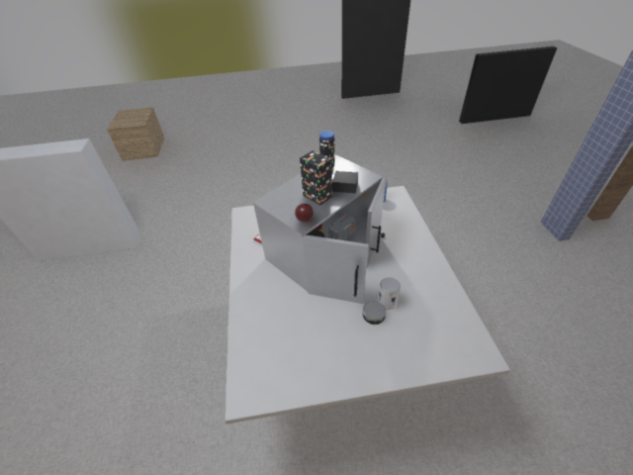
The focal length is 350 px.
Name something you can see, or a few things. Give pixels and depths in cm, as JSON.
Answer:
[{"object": "ball", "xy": [304, 213], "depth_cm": 117.7}, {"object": "jar", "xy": [327, 145], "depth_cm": 137.1}, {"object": "box", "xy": [345, 181], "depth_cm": 131.2}, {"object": "can", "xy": [374, 313], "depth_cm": 127.1}]

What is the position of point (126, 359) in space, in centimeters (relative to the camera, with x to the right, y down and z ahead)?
(-106.2, 68.1, 193.9)

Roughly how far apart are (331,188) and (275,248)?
0.34 metres

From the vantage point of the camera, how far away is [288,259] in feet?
4.48

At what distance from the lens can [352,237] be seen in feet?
5.24

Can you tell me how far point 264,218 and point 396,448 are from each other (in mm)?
1191

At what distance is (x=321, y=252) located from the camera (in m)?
1.20

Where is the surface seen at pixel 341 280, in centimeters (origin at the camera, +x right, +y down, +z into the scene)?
(9.3, 15.8, 127.5)

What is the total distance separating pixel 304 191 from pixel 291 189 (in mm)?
79

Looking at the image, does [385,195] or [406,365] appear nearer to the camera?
[406,365]

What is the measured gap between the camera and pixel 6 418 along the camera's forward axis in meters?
1.74

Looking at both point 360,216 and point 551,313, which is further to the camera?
point 551,313

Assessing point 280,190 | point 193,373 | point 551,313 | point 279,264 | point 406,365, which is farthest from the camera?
point 551,313

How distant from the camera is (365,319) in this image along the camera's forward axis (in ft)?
4.19

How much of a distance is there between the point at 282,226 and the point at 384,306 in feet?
1.59

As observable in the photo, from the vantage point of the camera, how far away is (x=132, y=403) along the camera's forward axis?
1.76 meters

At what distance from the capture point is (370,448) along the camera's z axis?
1.57 meters

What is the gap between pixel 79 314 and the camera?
7.137ft
